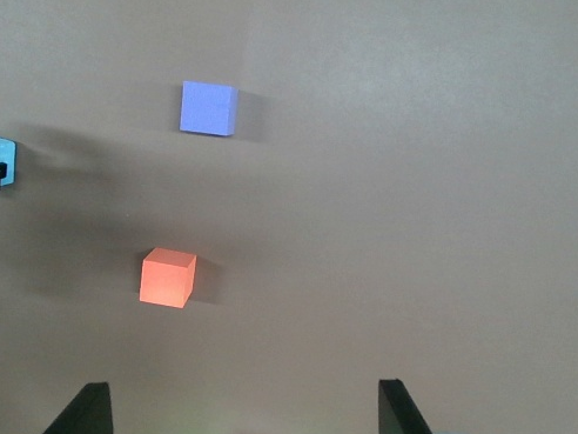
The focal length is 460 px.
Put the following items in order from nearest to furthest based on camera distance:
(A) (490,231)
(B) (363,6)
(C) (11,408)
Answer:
(B) (363,6), (A) (490,231), (C) (11,408)

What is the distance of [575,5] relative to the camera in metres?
0.57

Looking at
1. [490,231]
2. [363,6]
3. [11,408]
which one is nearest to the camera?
[363,6]

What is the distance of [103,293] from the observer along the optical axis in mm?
688

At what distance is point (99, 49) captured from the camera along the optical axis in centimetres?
60.2

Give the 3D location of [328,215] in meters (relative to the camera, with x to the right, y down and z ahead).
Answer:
(0.055, -0.001, 0.644)

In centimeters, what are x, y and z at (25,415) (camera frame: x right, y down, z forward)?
(-44.9, 33.8, 74.9)

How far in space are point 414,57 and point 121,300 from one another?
544 mm

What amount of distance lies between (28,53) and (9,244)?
28.1 centimetres

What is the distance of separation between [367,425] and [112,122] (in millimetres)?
601

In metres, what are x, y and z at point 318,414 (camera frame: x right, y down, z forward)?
(0.048, 0.316, 0.722)

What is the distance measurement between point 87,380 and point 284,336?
33.6 centimetres

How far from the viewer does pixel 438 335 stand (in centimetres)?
68.1

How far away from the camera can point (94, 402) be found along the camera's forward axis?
5.24 inches

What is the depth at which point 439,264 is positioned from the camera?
655 mm

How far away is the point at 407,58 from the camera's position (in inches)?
23.22

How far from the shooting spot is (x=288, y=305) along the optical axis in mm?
680

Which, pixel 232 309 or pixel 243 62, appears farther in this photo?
pixel 232 309

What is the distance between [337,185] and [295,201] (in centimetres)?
6.3

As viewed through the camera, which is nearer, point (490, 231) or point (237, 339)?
point (490, 231)

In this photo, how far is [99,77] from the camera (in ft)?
2.00

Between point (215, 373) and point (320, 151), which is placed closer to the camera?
point (320, 151)

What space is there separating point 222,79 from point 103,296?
0.37m
